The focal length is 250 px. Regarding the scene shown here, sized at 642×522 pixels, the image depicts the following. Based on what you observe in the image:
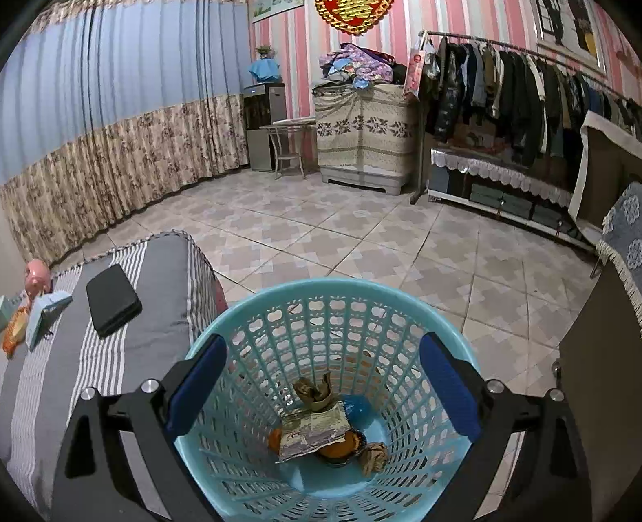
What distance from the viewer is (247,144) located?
8.798 ft

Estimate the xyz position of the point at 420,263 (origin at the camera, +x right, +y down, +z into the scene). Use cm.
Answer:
(47.2, 1.0, 113.1)

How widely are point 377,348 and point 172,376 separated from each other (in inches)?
9.86

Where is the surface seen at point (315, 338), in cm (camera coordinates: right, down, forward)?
(-0.7, 9.6, 30.2)

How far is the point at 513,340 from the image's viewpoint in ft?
2.303

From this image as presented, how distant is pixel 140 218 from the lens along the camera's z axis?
1883 millimetres

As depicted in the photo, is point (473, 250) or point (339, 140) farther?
point (339, 140)

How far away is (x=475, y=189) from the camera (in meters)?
1.518

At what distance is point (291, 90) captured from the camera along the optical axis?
2304mm

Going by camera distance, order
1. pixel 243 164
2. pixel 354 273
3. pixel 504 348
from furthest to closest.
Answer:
pixel 243 164 > pixel 354 273 > pixel 504 348

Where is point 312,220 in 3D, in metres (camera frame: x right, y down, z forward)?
(-0.050, -0.251, 1.543)

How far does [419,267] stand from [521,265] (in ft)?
2.128

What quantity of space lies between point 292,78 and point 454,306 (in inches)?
105.44

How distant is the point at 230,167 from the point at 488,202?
2.676 meters

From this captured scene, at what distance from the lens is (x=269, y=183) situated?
89.60 inches

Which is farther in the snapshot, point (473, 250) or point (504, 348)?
point (473, 250)

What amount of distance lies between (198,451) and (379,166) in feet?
6.419

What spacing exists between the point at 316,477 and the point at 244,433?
14.1cm

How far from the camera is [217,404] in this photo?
0.634 feet

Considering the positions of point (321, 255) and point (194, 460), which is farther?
point (321, 255)

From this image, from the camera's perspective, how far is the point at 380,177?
1.847 meters

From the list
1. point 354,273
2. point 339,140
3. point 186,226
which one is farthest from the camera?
point 339,140

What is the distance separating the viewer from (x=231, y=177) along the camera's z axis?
260.6 cm
